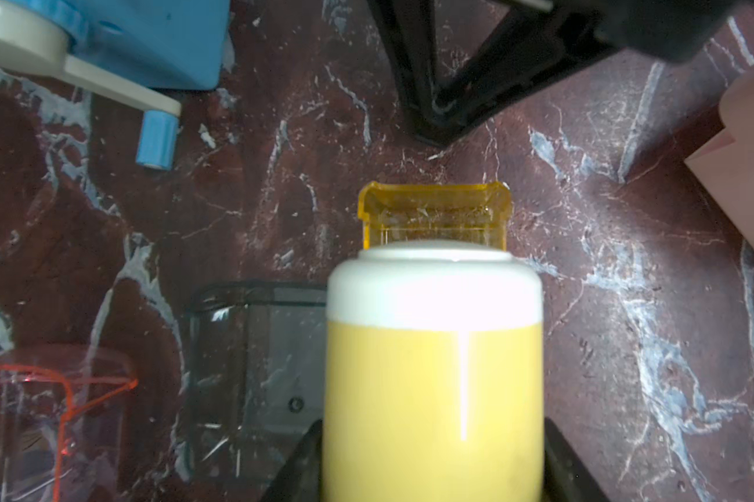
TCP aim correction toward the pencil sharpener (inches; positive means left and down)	(0.0, -1.2)
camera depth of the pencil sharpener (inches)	2.6
